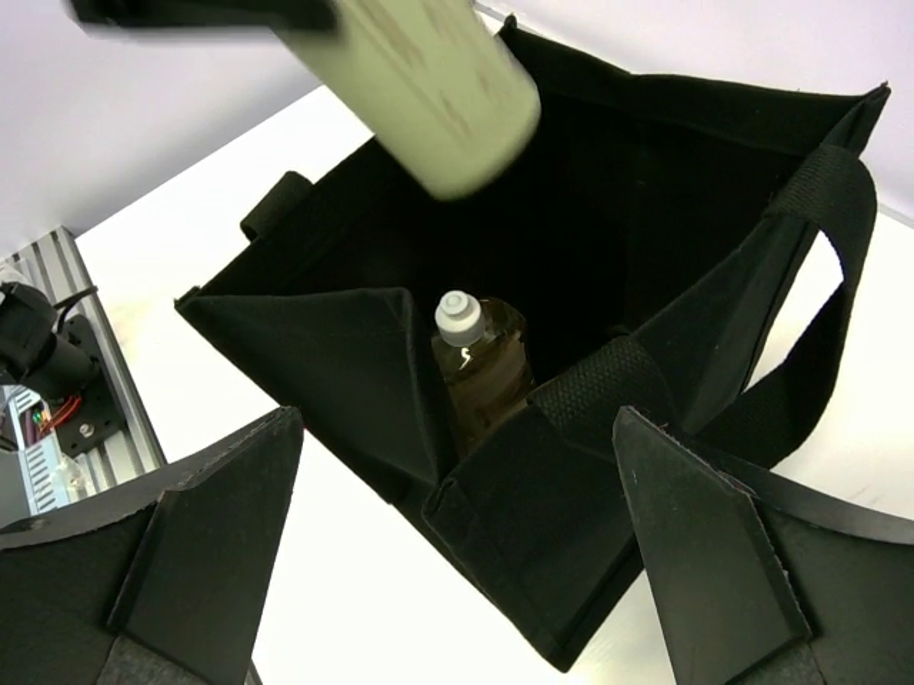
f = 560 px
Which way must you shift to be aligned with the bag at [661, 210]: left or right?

Right

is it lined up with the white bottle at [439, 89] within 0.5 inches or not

No

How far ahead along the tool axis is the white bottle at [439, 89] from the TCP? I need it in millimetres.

145 millimetres

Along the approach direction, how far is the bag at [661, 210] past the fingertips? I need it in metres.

0.192 metres

